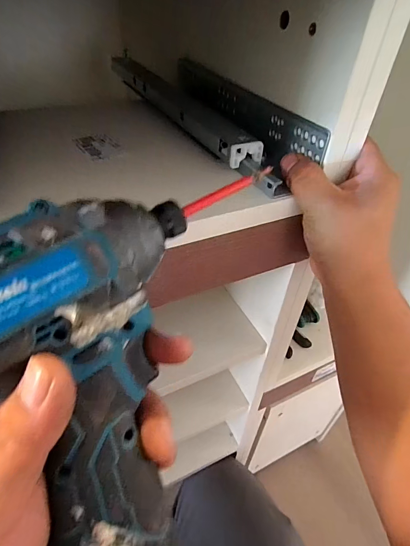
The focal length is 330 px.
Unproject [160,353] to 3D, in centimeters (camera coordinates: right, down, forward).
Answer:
(-2.2, 4.0, 16.6)

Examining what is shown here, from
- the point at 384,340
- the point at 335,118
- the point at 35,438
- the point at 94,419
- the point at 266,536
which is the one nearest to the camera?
the point at 35,438

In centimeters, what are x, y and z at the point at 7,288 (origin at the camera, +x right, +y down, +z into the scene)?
(-7.1, 0.6, 12.0)

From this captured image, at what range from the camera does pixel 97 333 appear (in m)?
0.146

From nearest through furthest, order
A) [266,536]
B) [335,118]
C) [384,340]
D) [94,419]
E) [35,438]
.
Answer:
[35,438], [94,419], [335,118], [384,340], [266,536]

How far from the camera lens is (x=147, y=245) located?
6.11 inches

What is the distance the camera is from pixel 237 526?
52.4cm

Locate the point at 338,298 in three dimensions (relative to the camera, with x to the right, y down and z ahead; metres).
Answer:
(0.111, 0.021, 0.278)

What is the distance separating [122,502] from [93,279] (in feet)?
0.309

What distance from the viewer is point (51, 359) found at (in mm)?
124

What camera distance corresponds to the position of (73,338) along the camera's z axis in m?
0.139

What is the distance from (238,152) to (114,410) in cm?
22.0

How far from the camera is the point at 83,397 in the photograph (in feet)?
0.472

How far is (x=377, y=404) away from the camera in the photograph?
0.273m

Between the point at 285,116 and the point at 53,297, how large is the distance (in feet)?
0.804

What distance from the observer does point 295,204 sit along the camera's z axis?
268 mm

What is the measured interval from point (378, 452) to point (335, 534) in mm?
729

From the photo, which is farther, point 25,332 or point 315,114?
point 315,114

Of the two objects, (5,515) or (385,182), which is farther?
(385,182)

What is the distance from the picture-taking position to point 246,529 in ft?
1.694

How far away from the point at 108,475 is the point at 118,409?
0.084ft

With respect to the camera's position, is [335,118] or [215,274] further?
[215,274]
